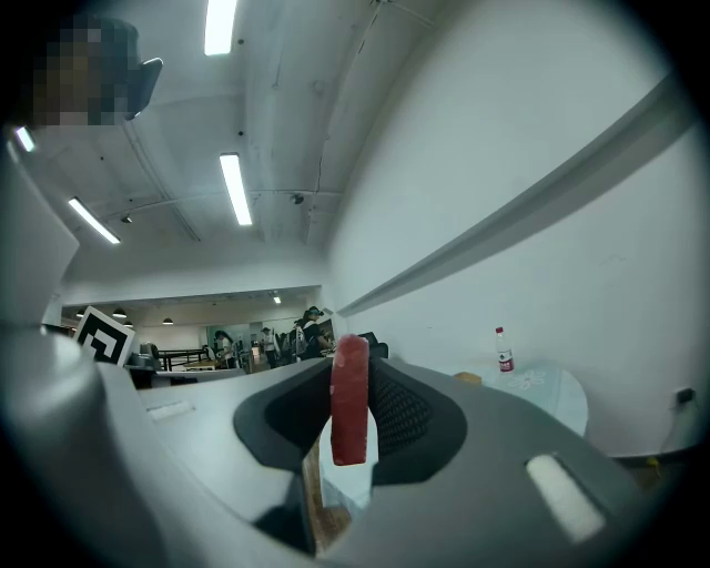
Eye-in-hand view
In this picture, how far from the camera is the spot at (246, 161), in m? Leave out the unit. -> 1.698
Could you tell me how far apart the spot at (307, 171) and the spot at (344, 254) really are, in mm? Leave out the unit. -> 1333
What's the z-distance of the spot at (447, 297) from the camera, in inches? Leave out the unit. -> 44.4
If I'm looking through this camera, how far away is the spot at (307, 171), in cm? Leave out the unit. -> 205.8
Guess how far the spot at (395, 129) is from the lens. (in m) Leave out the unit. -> 1.145
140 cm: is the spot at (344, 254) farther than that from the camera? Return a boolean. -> True
